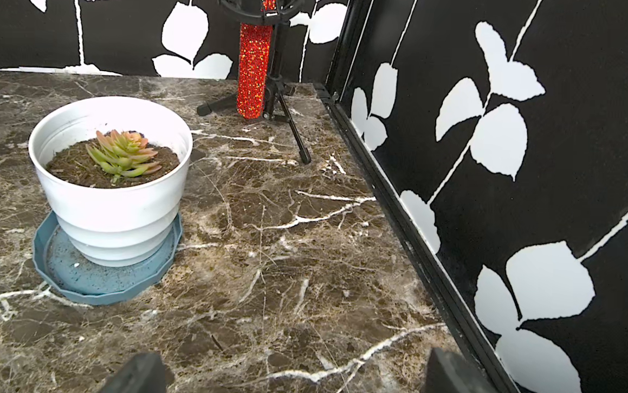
Input: How far from the camera would you say the surface at [580, 359] is? [centimeters]
Output: 38.9 cm
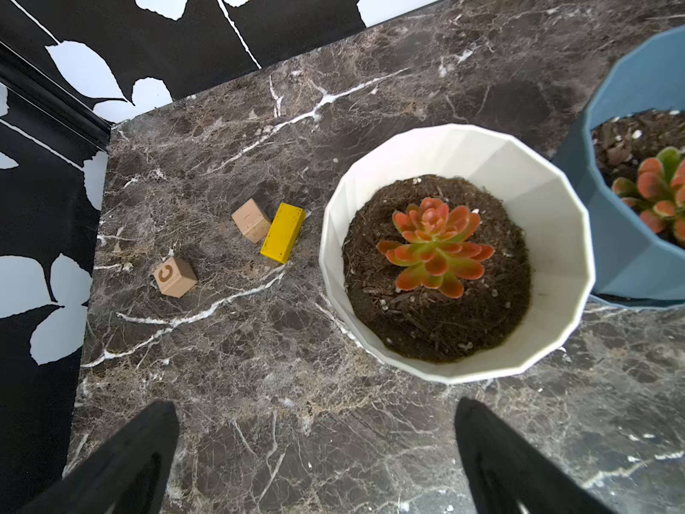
Input: How far from the camera would you say the surface at [376, 421] is? [centimeters]
Output: 25.9 cm
